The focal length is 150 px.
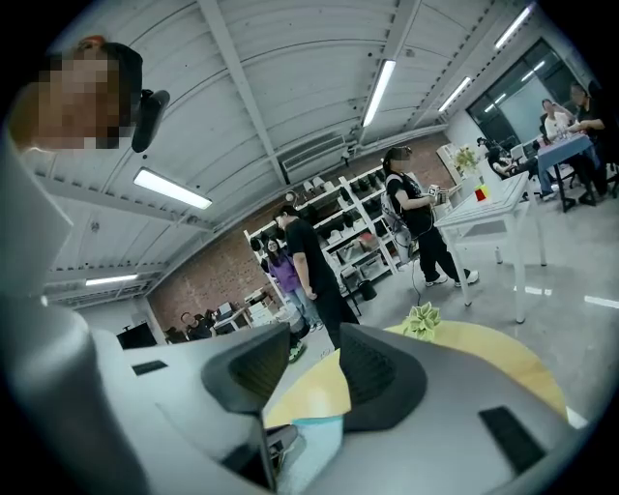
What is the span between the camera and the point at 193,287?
3108 mm

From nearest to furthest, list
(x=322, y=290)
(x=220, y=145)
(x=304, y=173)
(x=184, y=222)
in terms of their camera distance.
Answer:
(x=322, y=290) → (x=220, y=145) → (x=184, y=222) → (x=304, y=173)

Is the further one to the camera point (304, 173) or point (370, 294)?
point (304, 173)

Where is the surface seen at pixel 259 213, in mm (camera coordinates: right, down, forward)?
(-1194, -888, 3144)

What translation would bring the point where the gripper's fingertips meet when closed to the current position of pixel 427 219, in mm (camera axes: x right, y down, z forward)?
(1074, -357, 1042)

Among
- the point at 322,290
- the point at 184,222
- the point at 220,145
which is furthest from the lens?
the point at 184,222

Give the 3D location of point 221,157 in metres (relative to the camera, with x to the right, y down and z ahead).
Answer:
(-1.310, -1.382, 1.703)

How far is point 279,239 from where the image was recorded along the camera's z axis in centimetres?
250.2

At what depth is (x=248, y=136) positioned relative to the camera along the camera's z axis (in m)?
1.634

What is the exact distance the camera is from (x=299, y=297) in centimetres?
213.6

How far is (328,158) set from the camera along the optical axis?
2681 millimetres

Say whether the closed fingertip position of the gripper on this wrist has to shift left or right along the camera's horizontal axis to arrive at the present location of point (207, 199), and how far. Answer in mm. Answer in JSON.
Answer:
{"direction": "left", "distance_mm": 1554}

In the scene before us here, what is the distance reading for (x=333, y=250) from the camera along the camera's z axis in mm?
2553

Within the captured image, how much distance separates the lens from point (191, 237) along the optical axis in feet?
9.701

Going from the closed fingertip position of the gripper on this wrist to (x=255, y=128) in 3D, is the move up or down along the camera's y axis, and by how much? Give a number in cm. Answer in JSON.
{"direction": "up", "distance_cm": 158.2}

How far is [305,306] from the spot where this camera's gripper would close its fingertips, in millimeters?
2187

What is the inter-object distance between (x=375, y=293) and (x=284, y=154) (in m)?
2.791

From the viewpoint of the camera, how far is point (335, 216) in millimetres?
2428

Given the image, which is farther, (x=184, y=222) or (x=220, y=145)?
(x=184, y=222)

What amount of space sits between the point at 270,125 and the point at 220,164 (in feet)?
3.103

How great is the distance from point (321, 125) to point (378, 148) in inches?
67.69

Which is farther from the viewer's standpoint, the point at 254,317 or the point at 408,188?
the point at 254,317

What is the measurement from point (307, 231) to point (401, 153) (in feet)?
3.952

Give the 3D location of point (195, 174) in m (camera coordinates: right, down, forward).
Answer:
(-1.714, -1.147, 1.667)

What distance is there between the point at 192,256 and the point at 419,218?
4506 millimetres

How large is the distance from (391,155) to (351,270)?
5.728ft

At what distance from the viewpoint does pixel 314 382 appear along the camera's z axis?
13.33 inches
